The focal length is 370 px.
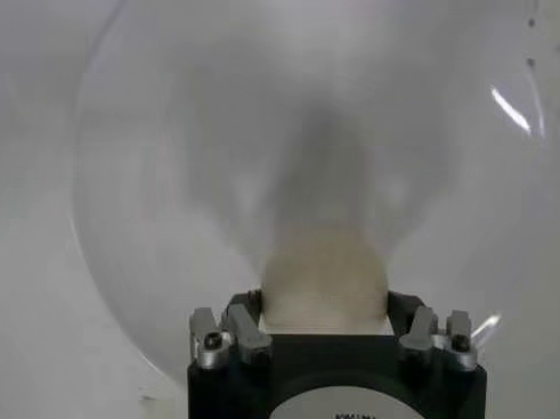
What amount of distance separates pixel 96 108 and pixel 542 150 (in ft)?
0.950

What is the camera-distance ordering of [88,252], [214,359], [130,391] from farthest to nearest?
[130,391]
[88,252]
[214,359]

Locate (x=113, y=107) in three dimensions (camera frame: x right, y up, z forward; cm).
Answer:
(-9.5, 5.8, 22.0)

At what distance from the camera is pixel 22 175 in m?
0.240

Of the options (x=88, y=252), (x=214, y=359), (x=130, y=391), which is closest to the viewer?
(x=214, y=359)

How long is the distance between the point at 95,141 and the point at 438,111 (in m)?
0.215

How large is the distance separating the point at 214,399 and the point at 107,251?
13.1cm

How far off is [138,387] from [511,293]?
10.67 inches

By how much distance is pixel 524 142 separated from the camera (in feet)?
0.816

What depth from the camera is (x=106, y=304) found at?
0.246m

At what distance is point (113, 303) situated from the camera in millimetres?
243

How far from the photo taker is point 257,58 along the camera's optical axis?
23.5 cm

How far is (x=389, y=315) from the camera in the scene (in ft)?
0.700

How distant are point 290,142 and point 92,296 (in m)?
0.162

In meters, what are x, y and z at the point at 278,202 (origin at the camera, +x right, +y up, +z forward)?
(0.000, 0.005, 0.244)

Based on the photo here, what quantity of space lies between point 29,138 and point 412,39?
0.251 m

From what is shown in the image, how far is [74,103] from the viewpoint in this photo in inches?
9.40

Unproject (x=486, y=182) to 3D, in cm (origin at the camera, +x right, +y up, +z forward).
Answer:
(14.6, 1.9, 25.4)

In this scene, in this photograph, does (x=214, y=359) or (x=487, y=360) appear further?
(x=487, y=360)

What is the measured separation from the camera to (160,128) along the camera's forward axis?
0.231 metres

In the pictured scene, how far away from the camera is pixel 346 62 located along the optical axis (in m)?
0.240

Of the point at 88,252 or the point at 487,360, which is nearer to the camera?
the point at 88,252

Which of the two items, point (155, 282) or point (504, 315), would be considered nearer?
point (155, 282)
